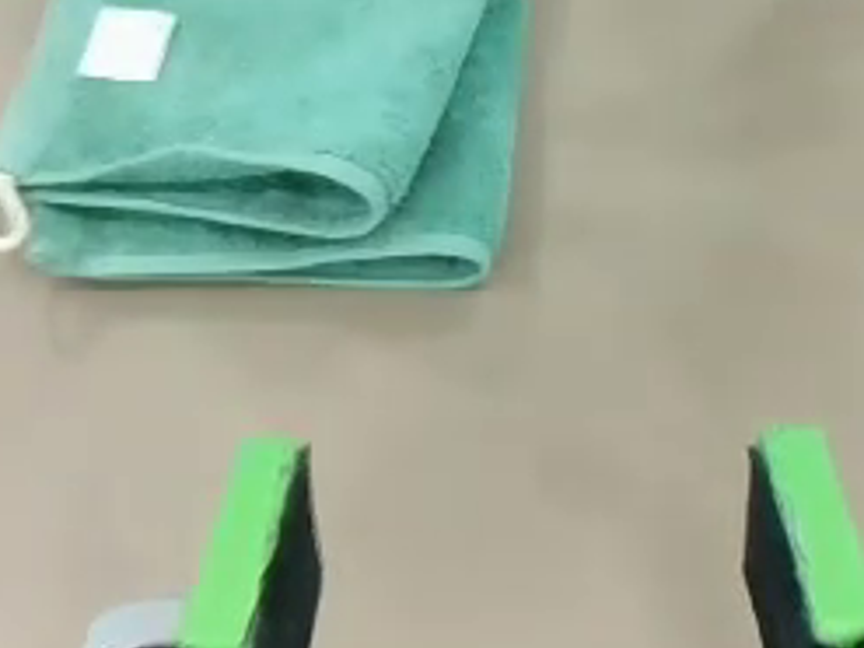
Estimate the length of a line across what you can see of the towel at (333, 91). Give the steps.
True span ≈ 19.1 cm
Edge pixels: (19, 91), (519, 91)
Span in pixels = 519 − 19 = 500 px
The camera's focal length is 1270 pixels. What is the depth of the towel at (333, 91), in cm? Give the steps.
Distance = focal length × true span / span in pixels = 1270 × 19.1 / 500 = 48.5 cm
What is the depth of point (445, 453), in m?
0.40
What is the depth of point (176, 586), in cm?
37.0
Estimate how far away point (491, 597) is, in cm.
36.8
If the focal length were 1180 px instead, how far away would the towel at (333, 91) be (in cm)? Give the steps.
Distance = focal length × true span / span in pixels = 1180 × 19.1 / 500 = 45.1 cm
